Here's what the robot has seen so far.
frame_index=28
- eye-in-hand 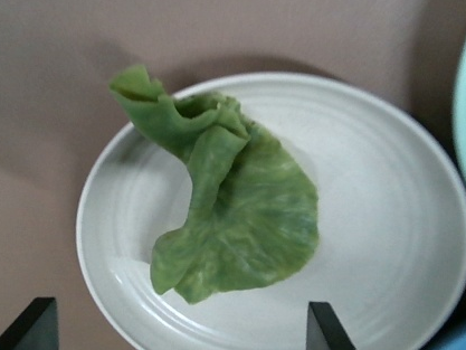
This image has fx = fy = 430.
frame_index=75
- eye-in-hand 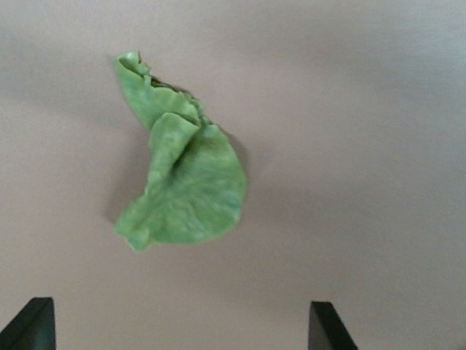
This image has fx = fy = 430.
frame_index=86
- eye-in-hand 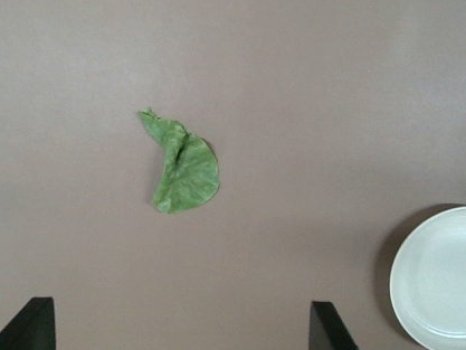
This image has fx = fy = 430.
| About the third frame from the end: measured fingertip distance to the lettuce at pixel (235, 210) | 72 mm. |
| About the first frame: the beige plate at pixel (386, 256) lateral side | Right. |
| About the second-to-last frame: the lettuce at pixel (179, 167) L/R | Left. |
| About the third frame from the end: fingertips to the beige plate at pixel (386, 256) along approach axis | 67 mm. |
